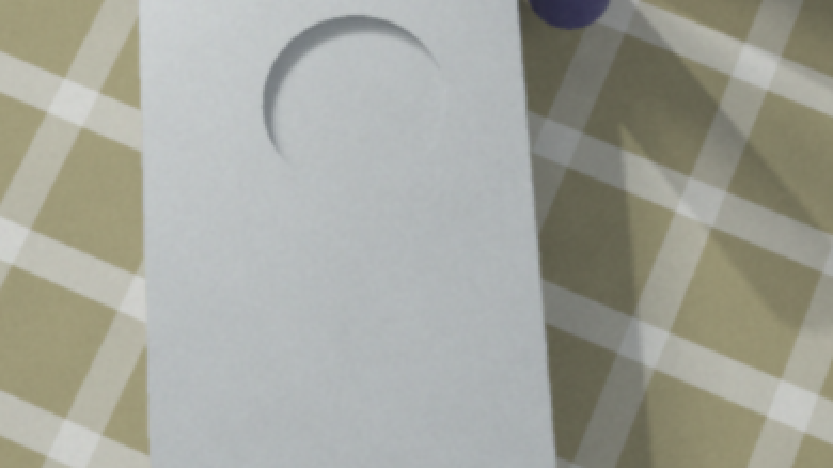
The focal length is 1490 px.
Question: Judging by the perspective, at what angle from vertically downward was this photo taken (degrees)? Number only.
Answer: 14

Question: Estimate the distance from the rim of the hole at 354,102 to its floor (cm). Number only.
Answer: 0.3

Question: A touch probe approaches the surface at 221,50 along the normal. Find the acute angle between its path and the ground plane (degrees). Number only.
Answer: 90

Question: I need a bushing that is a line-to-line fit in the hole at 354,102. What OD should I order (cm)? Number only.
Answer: 5.3

